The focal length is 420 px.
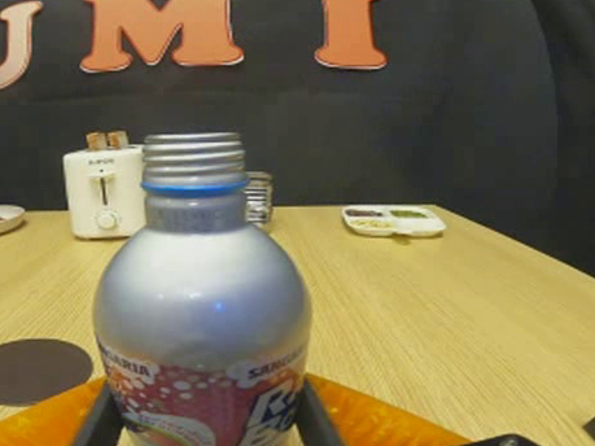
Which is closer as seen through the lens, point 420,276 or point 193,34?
point 420,276

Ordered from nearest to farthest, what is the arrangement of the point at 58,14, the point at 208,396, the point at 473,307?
the point at 208,396 < the point at 473,307 < the point at 58,14

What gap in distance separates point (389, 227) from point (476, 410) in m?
0.46

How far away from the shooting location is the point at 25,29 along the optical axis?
791mm

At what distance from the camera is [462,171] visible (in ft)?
3.17

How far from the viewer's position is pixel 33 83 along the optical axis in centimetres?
82.9

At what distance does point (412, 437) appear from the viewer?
0.332 ft

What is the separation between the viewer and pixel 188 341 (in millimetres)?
98

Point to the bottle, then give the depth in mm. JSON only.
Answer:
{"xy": [202, 336], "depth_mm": 98}

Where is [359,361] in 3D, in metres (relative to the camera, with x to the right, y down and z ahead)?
(0.052, 0.119, 0.301)

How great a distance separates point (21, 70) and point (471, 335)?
1116 mm

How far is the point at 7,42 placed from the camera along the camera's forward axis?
2.599 ft

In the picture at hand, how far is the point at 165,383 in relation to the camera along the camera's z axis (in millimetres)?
101

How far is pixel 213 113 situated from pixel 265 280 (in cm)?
85.5

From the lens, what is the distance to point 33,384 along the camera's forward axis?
0.22m

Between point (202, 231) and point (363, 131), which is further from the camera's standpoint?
point (363, 131)

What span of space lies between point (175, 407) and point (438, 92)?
988 mm

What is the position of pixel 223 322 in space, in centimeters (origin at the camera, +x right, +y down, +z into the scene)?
(-1.8, 2.8, 10.0)

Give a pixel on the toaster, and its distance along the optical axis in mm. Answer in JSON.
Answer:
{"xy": [104, 191], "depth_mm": 606}
